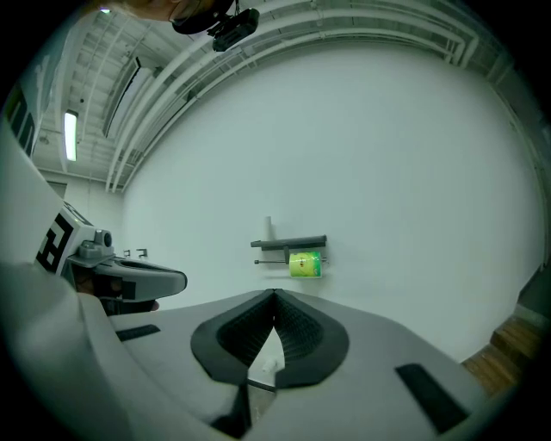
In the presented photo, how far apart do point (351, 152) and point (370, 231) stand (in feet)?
1.104

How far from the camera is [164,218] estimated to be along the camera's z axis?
972mm

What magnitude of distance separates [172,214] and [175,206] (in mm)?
79

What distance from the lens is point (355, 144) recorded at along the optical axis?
1.522ft

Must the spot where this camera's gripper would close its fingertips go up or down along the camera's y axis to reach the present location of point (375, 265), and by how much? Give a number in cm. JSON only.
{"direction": "down", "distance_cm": 12.3}

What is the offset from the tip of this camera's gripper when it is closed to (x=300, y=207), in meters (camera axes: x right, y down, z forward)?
(0.112, -0.107, 0.435)

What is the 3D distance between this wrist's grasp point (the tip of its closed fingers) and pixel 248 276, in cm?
57.5

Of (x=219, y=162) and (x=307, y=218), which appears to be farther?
(x=219, y=162)

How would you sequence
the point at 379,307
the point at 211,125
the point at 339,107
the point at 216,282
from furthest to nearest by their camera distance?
the point at 211,125 → the point at 216,282 → the point at 339,107 → the point at 379,307

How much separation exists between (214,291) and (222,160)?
806mm

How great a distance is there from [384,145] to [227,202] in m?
0.809

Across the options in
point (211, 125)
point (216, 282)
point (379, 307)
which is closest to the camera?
point (379, 307)

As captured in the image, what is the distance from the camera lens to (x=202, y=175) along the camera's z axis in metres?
0.789

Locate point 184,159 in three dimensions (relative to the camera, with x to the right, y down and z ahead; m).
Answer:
(-0.760, -0.506, 0.905)

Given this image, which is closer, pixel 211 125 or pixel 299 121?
pixel 299 121

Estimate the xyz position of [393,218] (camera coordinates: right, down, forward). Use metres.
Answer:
(0.452, -0.006, 0.399)

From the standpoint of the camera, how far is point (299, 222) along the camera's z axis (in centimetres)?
54.0

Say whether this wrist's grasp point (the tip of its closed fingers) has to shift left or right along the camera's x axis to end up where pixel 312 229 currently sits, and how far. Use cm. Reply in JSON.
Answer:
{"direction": "right", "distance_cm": 16.0}

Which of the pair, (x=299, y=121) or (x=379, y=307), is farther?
(x=299, y=121)

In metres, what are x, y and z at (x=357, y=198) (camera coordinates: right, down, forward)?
(0.322, -0.084, 0.456)

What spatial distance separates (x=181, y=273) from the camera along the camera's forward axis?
13.9 cm

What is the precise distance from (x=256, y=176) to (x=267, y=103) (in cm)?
49.7

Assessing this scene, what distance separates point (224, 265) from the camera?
0.676 metres

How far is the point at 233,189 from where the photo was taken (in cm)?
67.7

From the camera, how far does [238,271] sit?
25.13 inches

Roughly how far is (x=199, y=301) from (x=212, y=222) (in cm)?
58.9

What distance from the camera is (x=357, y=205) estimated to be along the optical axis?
455 mm
